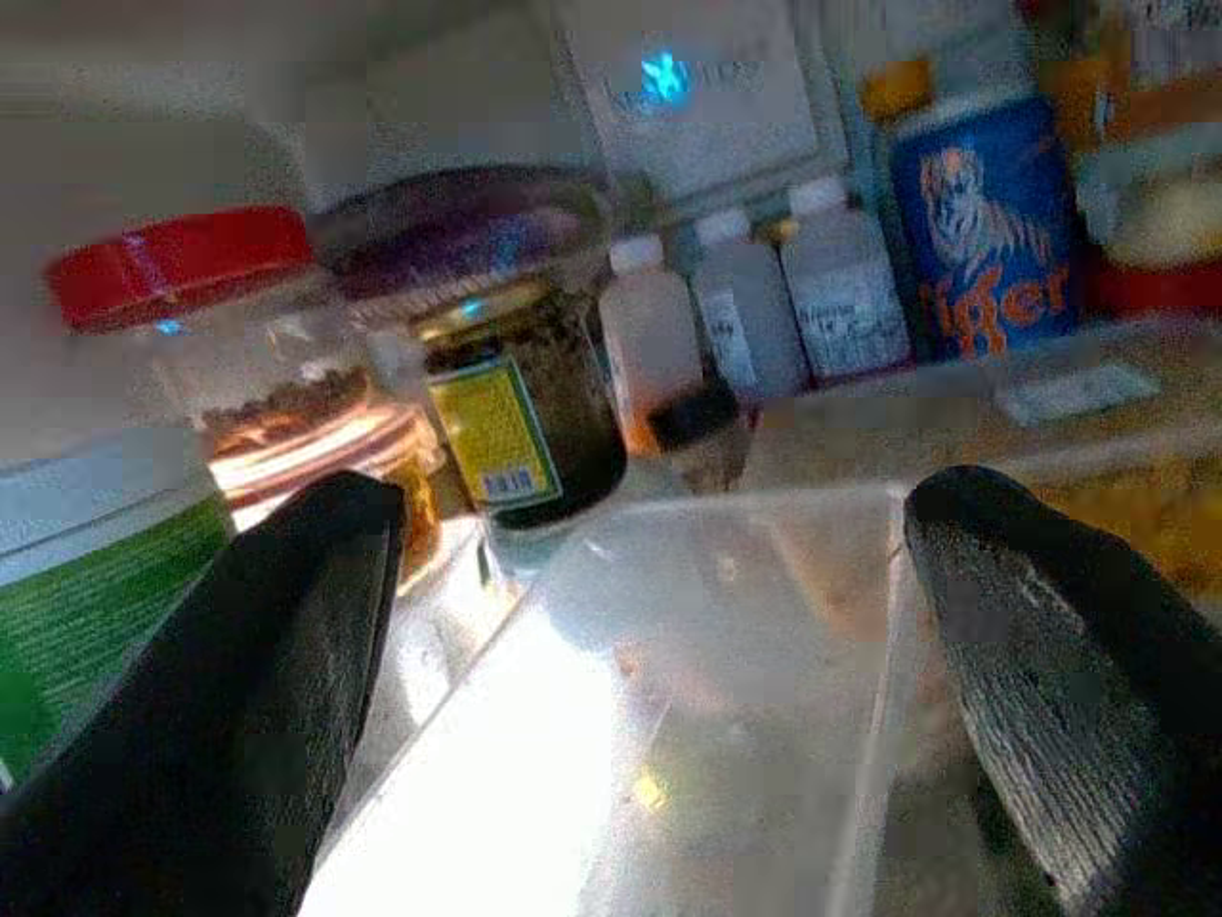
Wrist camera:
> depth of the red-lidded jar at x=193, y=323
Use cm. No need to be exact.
27cm
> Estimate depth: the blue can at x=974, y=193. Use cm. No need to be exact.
30cm
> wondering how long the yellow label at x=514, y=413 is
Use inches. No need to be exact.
2in
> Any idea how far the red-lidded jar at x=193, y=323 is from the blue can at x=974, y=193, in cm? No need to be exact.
30cm
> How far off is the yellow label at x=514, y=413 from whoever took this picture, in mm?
271mm
